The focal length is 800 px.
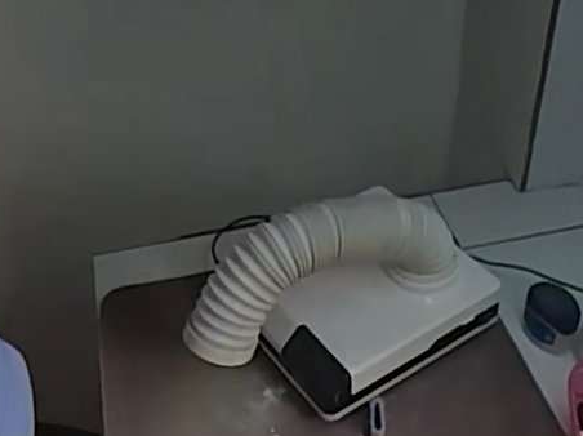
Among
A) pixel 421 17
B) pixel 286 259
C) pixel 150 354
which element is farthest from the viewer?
pixel 421 17

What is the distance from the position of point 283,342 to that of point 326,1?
49.1cm

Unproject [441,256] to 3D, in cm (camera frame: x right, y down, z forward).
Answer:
(13.7, 3.5, 72.1)

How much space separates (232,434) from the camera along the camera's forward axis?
720 millimetres

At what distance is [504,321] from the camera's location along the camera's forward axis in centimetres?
77.3

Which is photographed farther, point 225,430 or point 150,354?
point 150,354

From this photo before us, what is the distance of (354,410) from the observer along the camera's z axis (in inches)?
28.13

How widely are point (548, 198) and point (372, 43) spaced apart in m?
0.299

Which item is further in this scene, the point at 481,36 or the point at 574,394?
the point at 481,36

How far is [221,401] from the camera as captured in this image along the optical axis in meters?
0.751

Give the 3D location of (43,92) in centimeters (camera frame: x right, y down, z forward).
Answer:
(-33.2, -16.9, 109.7)

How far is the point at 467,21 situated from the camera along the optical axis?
908 mm

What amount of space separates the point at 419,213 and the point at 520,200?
0.276m

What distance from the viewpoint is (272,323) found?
2.383 ft

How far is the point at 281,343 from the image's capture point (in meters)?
0.728

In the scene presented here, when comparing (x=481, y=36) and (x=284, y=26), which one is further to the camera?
(x=284, y=26)

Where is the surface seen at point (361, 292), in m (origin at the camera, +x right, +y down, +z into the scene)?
(0.064, 0.067, 0.723)

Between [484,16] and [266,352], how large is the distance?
438 mm

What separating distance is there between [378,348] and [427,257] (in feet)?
0.307

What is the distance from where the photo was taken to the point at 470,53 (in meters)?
0.926

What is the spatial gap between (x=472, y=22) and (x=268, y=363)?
447mm

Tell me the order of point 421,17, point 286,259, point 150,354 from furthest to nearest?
point 421,17
point 150,354
point 286,259

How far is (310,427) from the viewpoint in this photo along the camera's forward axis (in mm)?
723
